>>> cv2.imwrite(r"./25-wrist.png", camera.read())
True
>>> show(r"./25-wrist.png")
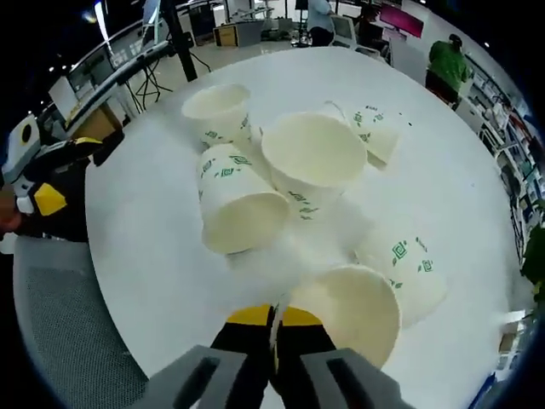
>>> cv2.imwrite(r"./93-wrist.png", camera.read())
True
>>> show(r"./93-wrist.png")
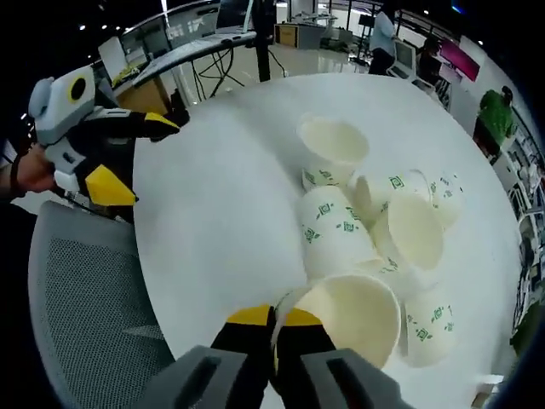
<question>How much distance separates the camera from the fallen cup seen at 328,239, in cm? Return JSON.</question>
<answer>{"answer_cm": 13.9}</answer>
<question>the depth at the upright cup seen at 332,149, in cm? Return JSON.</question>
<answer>{"answer_cm": 16.0}</answer>
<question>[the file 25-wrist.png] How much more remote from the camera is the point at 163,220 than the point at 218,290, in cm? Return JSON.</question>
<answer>{"answer_cm": 3.0}</answer>
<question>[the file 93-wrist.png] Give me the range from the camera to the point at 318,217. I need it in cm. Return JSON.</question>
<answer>{"answer_cm": 15.3}</answer>
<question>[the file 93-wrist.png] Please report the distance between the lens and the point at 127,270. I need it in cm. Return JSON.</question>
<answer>{"answer_cm": 18.6}</answer>
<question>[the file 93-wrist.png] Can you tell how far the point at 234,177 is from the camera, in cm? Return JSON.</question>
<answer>{"answer_cm": 23.6}</answer>
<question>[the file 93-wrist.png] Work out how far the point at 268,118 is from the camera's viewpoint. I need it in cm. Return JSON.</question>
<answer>{"answer_cm": 29.2}</answer>
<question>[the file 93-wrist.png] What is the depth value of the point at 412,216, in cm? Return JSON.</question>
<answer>{"answer_cm": 12.4}</answer>
